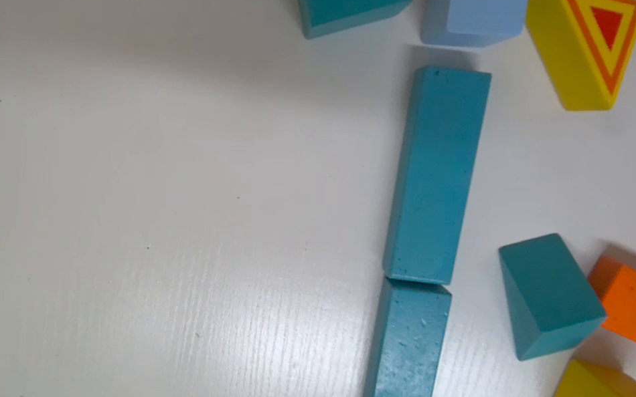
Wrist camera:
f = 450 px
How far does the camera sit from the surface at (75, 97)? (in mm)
It's roughly 200 millimeters from the lens.
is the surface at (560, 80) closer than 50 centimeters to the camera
Yep
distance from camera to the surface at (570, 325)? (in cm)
Roughly 21.3 centimeters from the viewpoint.
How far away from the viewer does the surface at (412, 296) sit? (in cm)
Close to 21.8 centimeters.
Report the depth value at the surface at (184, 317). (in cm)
22.2 centimeters, roughly.
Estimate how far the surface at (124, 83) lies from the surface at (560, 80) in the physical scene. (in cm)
Roughly 19.6 centimeters in a straight line.
